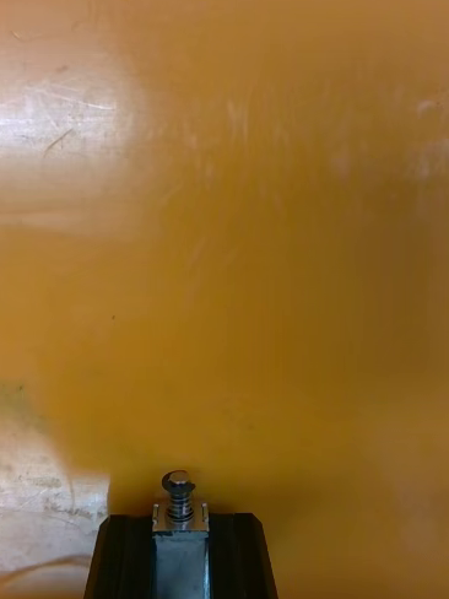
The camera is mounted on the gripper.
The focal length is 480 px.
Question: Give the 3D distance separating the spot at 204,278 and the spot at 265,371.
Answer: 21 mm.

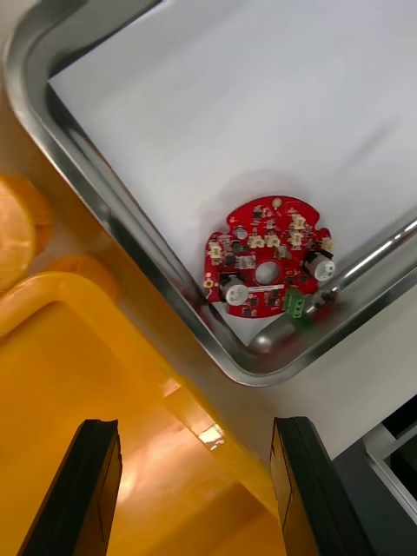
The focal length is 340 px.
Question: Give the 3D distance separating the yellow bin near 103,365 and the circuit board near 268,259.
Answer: 136 mm.

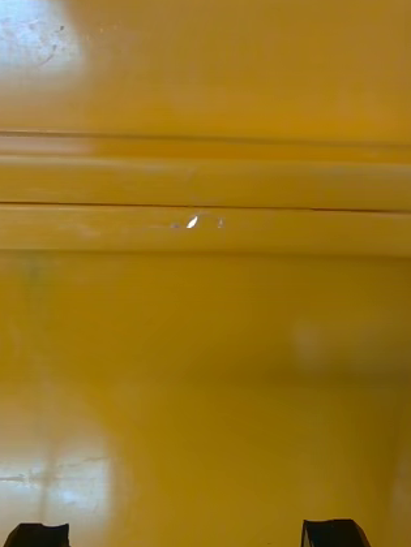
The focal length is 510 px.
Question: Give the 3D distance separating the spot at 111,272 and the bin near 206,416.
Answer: 89 mm.

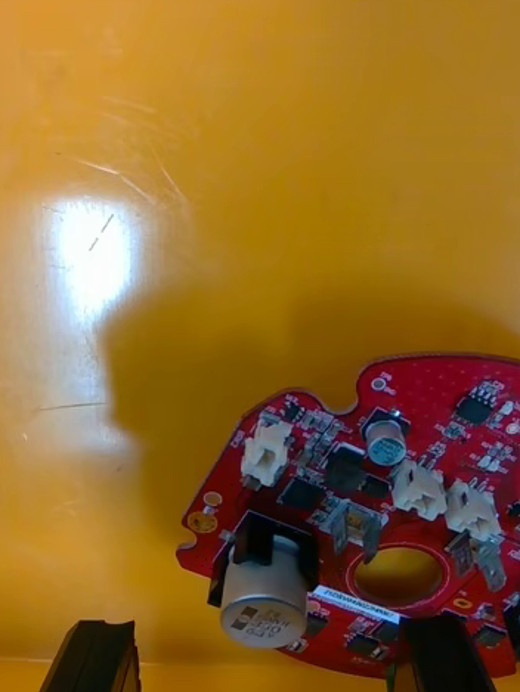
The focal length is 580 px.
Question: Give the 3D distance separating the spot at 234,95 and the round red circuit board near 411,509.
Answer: 79 mm.

